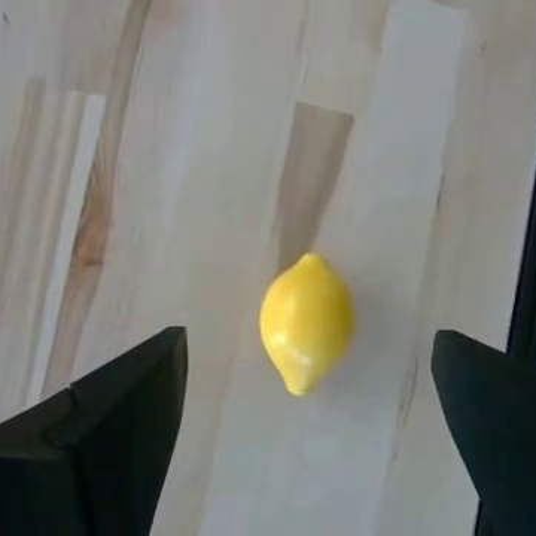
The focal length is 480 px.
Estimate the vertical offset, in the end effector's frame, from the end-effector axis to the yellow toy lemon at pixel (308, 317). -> down: 3.4 cm
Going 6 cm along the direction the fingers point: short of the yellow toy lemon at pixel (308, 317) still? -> yes
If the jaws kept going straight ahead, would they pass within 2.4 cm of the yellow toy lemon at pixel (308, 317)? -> no
